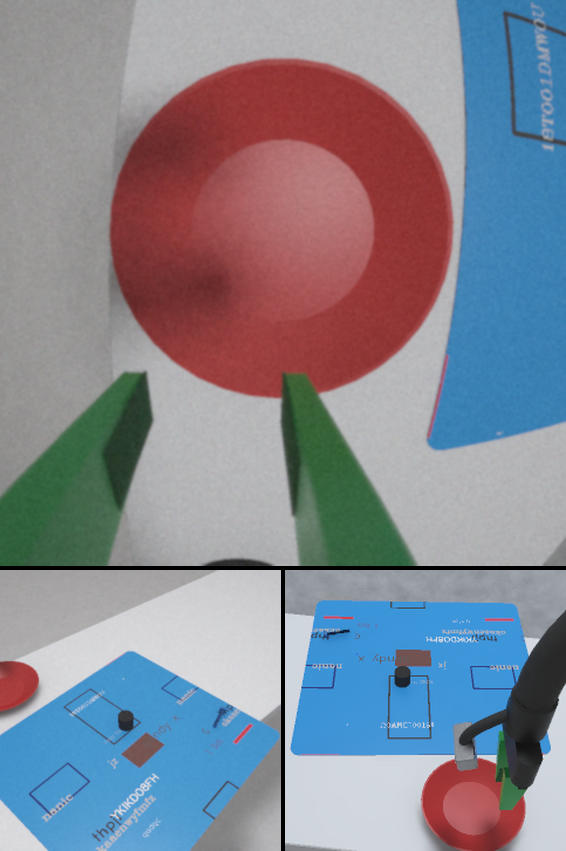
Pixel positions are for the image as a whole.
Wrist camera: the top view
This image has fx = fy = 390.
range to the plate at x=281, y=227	0.195 metres.
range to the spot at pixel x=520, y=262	0.215 metres.
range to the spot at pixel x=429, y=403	0.240 metres.
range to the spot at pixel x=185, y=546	0.268 metres.
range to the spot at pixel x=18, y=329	0.926 metres.
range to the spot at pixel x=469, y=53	0.177 metres.
